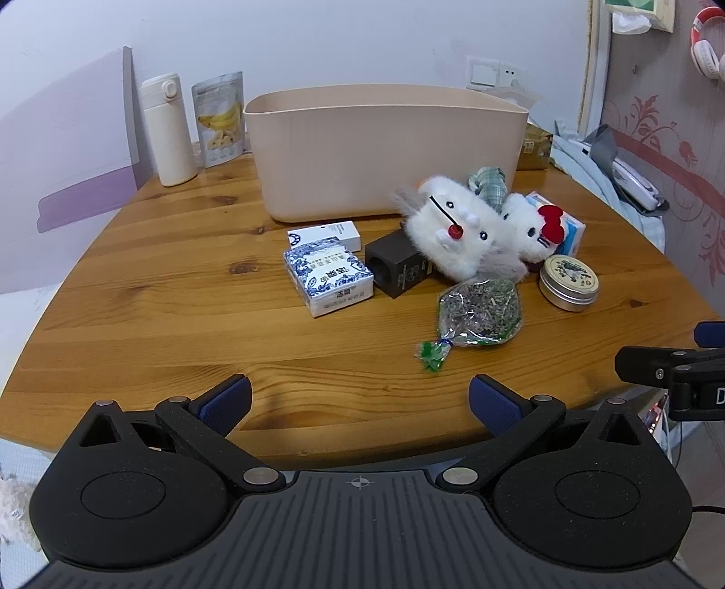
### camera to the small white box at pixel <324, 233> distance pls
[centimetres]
It's roughly 29.4 centimetres from the lens.

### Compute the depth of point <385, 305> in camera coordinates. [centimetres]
It's 24.4 centimetres away.

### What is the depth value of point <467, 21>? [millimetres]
Around 569 millimetres.

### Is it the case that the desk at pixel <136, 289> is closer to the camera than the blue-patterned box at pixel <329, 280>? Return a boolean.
False

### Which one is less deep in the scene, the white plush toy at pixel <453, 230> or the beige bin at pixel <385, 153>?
The white plush toy is closest.

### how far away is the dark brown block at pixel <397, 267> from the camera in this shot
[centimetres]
Close to 23.2 centimetres.

